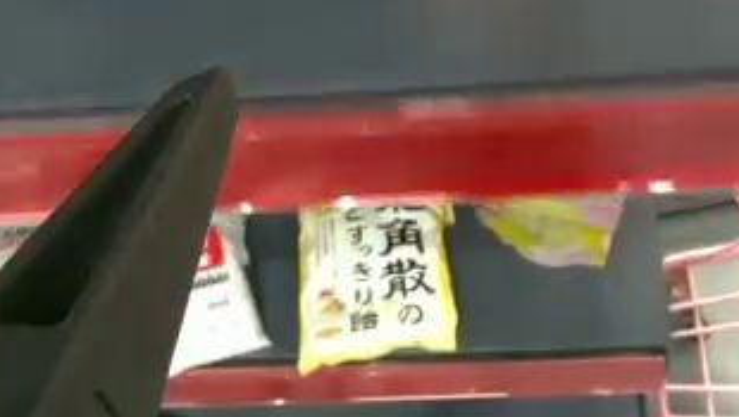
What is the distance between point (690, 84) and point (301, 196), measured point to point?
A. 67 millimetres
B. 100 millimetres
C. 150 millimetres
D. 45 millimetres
C. 150 millimetres
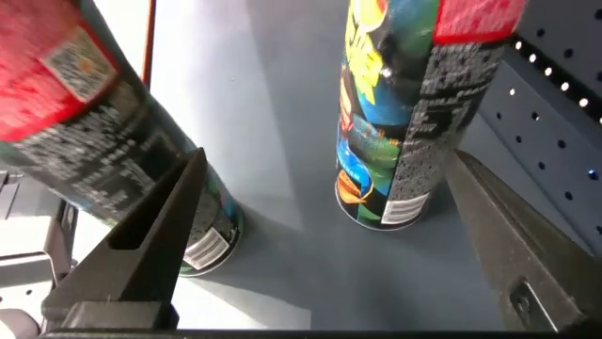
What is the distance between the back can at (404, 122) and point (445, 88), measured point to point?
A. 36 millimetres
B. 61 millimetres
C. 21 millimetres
C. 21 millimetres
